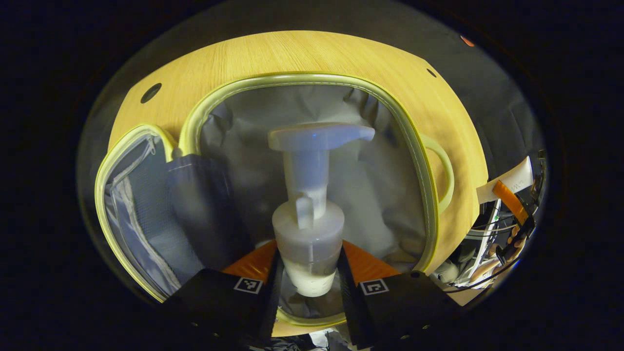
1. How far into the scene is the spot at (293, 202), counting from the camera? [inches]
3 in
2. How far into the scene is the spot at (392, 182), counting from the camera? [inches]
8 in
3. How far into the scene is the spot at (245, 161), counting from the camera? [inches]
6 in
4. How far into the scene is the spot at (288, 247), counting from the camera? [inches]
3 in
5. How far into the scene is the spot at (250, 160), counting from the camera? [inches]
6 in
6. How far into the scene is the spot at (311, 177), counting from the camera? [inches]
3 in
